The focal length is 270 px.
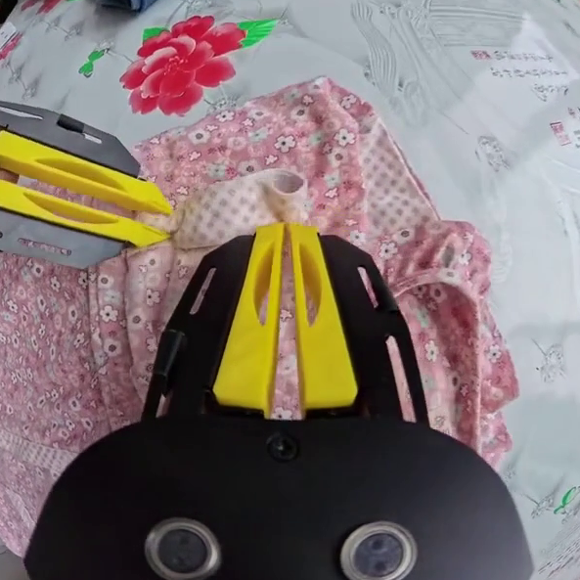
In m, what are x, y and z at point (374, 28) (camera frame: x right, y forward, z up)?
(0.083, 0.169, 0.232)

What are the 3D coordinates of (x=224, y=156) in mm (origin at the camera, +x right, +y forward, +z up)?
(-41, 155, 83)

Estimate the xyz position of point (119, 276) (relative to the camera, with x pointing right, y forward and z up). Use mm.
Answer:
(-111, 159, 5)

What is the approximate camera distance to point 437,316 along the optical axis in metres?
0.157

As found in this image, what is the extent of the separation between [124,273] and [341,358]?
5.95 inches

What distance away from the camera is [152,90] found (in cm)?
17.7

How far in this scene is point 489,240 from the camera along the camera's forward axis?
164 millimetres

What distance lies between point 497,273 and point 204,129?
0.224 m

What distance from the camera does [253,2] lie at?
174 millimetres

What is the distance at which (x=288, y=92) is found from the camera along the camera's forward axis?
0.149 metres

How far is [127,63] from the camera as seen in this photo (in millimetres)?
180

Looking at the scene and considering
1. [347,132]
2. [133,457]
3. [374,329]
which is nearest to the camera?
[133,457]

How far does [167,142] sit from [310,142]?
9.6 cm

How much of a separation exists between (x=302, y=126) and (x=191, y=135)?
0.074m

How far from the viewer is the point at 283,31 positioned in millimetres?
172

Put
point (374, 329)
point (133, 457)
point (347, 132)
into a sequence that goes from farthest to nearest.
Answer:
1. point (347, 132)
2. point (374, 329)
3. point (133, 457)

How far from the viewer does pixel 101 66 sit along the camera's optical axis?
0.596 ft

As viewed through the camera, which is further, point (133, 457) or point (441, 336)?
point (441, 336)

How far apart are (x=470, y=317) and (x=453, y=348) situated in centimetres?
2.3

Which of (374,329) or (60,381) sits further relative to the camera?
(60,381)

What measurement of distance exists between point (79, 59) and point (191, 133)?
245mm

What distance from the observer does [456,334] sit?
0.153 m

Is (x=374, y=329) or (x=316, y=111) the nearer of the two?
(x=374, y=329)
